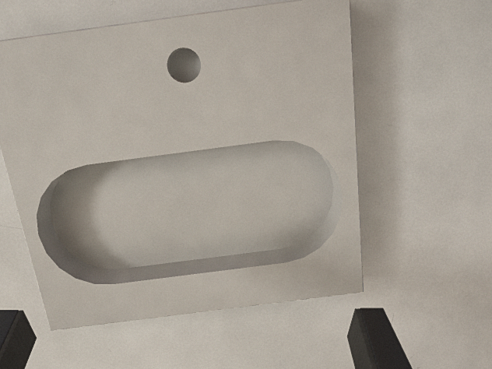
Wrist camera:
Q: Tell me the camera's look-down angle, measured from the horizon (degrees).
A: 74
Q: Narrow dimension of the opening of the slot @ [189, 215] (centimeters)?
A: 5
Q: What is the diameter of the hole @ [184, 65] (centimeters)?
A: 1
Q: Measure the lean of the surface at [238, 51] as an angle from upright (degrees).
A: 90
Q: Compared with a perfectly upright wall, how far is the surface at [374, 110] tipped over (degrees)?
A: 90
